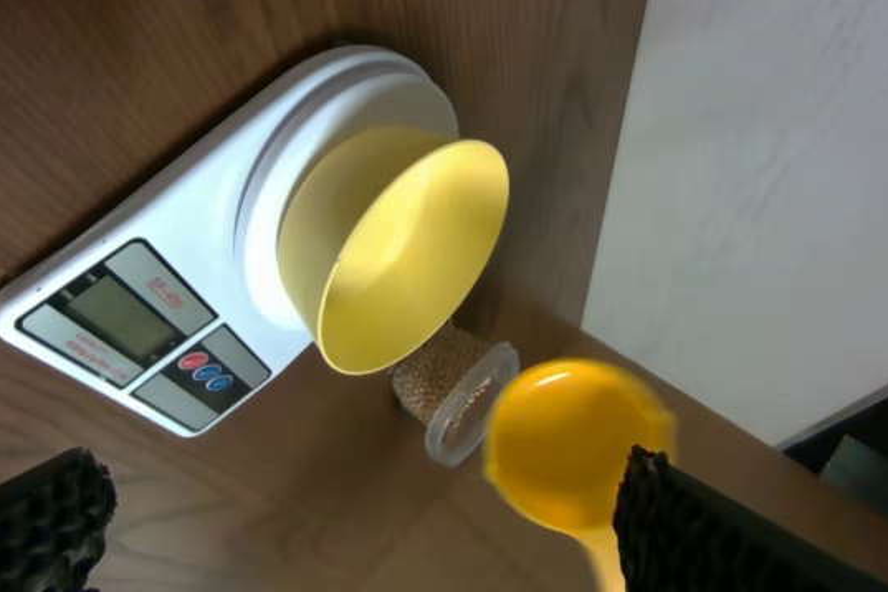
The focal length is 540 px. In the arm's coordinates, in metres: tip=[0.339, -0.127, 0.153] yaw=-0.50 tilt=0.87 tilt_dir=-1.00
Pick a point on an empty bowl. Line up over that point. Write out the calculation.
Empty bowl: pixel (409, 253)
Where the gripper would land: (2, 137)
Error right in the picture ≈ 0.142 m
Error up in the picture ≈ -0.108 m
Picture right, in the arm's axes = (cos(yaw), sin(yaw)) = (cos(-0.50), sin(-0.50)) = (0.878, -0.479)
Picture up, in the arm's axes = (-sin(yaw), cos(yaw)) = (0.479, 0.878)
Move = error right × picture right + error up × picture up = 0.142 × (0.878, -0.479) + (-0.108) × (0.479, 0.878) = (0.073, -0.163) m
Target = tip + move = (0.339, -0.127) + (0.073, -0.163) = (0.412, -0.290) m
Distance to move = √(0.073² + (-0.163)²) = 0.179 m
Lined up before the move (within 0.02 m)? 0.179 ≥ 0.02, so no
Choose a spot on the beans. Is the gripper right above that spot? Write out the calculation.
Beans: pixel (430, 374)
Where the gripper would land: (2, 137)
Error right in the picture ≈ 0.197 m
Error up in the picture ≈ -0.294 m
Picture right, in the arm's axes = (cos(yaw), sin(yaw)) = (cos(-0.50), sin(-0.50)) = (0.878, -0.479)
Picture up, in the arm's axes = (-sin(yaw), cos(yaw)) = (0.479, 0.878)
Move = error right × picture right + error up × picture up = 0.197 × (0.878, -0.479) + (-0.294) × (0.479, 0.878) = (0.032, -0.352) m
Target = tip + move = (0.339, -0.127) + (0.032, -0.352) = (0.371, -0.479) m
Distance to move = √(0.032² + (-0.352)²) = 0.353 m
Lined up (within 0.02 m)? 0.353 ≥ 0.02, so no
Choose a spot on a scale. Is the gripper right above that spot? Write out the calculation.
Scale: pixel (136, 328)
Where the gripper would land: (2, 137)
Error right in the picture ≈ 0.007 m
Error up in the picture ≈ -0.087 m
Picture right, in the arm's axes = (cos(yaw), sin(yaw)) = (cos(-0.50), sin(-0.50)) = (0.878, -0.479)
Picture up, in the arm's axes = (-sin(yaw), cos(yaw)) = (0.479, 0.878)
Move = error right × picture right + error up × picture up = 0.007 × (0.878, -0.479) + (-0.087) × (0.479, 0.878) = (-0.036, -0.080) m
Target = tip + move = (0.339, -0.127) + (-0.036, -0.080) = (0.303, -0.207) m
Distance to move = √((-0.036)² + (-0.080)²) = 0.088 m
Lined up (within 0.02 m)? 0.088 ≥ 0.02, so no
